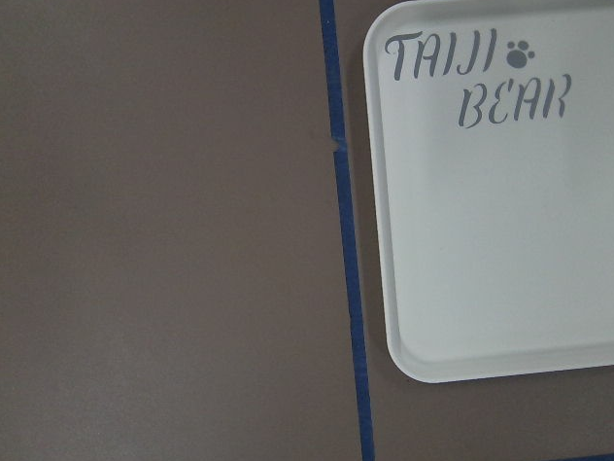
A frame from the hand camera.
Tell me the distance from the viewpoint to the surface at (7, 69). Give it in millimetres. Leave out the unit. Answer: 320
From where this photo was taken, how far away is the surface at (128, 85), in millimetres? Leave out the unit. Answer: 321
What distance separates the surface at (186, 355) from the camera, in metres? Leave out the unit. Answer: 0.340
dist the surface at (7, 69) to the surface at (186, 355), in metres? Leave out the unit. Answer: 0.242
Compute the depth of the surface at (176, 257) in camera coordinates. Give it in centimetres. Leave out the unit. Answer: 33.3
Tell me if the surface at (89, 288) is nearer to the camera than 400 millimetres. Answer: yes
